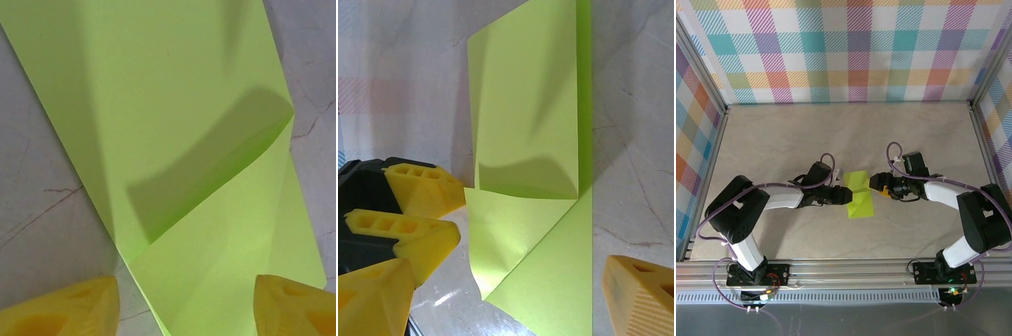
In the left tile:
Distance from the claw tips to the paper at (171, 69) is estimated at 72mm.
